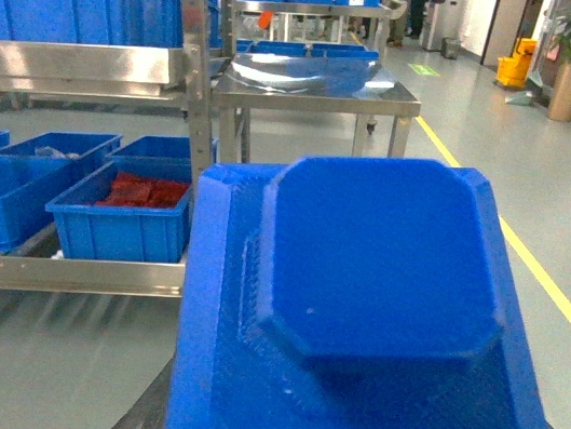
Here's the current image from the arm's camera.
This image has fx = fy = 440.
Estimate the distance from the camera to the spot at pixel (145,397). Answer: 72 mm.
Let me know the depth of the spot at pixel (309,84). Answer: 1257 mm.
the depth at the spot at pixel (460,255)? Answer: 61 mm.
Which sits further from the lens, the spot at pixel (235,203) or the spot at pixel (17,227)? Answer: The spot at pixel (17,227).
distance camera the spot at pixel (98,165) Answer: 1731 mm.
What depth would a depth sensor at the camera report for the spot at pixel (394,183)? Answer: 64 mm.
distance the spot at pixel (309,84) and the spot at pixel (98,165) Answer: 950 mm.
